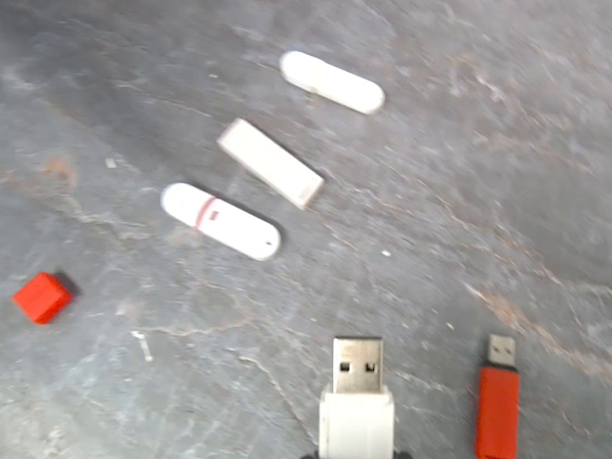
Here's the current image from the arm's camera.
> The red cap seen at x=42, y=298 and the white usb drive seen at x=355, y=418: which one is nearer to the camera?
the white usb drive
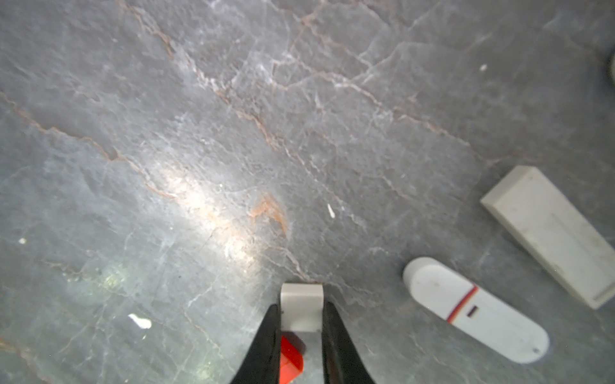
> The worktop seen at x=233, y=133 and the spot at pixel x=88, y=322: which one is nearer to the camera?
the worktop seen at x=233, y=133
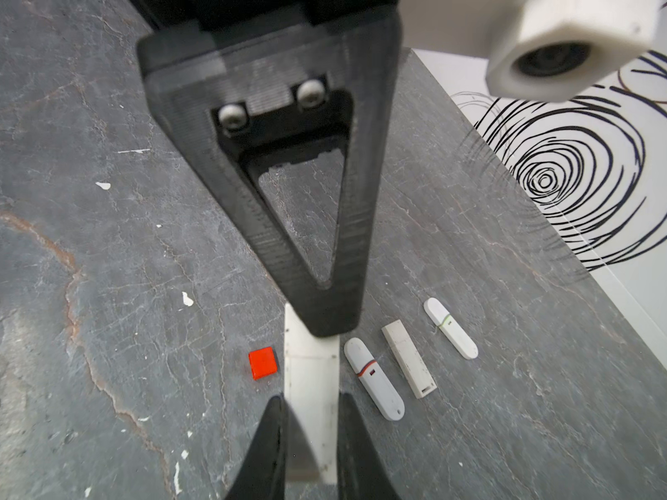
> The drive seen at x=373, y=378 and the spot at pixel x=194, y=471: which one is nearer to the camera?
the spot at pixel x=194, y=471
